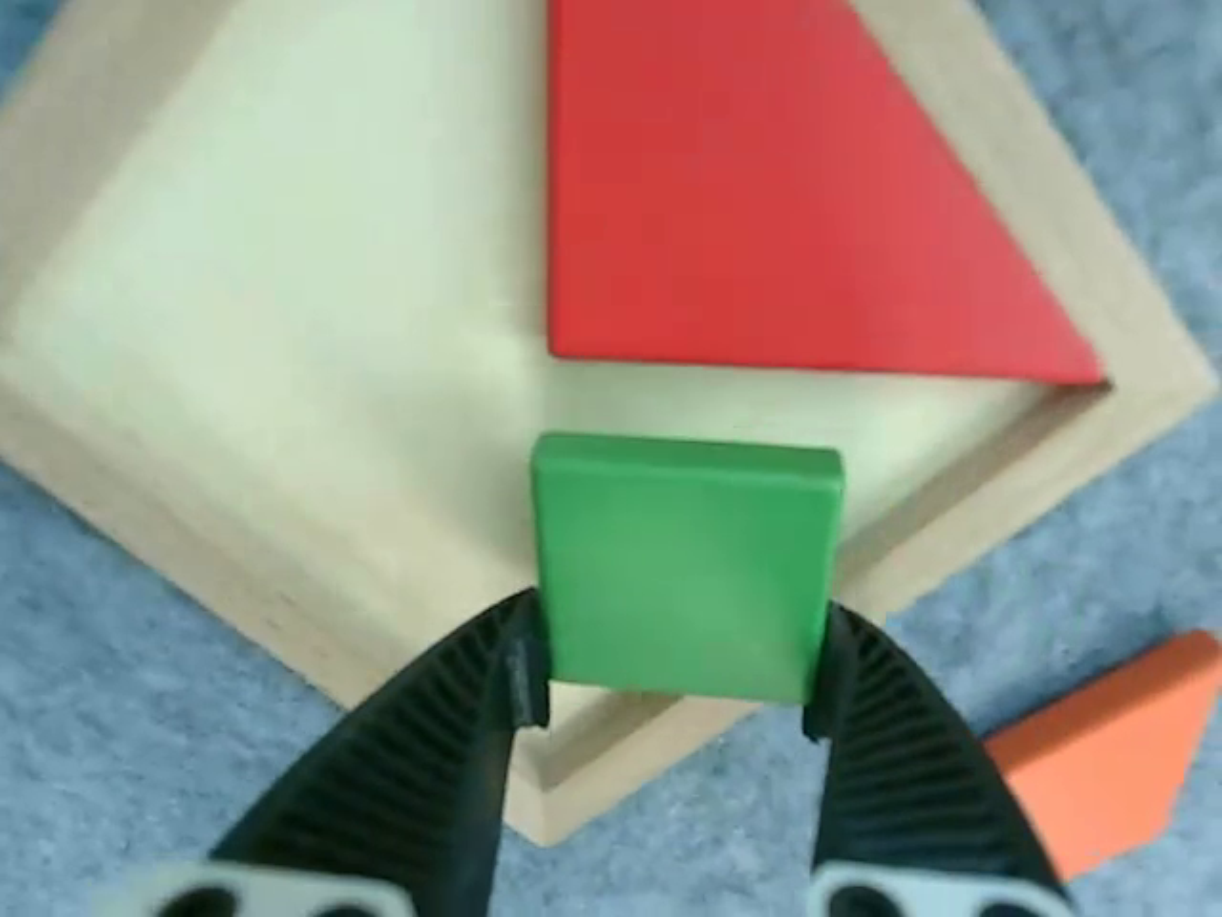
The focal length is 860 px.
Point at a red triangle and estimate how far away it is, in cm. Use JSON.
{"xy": [764, 191], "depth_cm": 9.7}
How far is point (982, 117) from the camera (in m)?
0.094
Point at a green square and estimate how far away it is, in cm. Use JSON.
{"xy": [688, 562], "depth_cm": 10.4}
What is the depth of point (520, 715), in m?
0.106
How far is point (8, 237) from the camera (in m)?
0.099
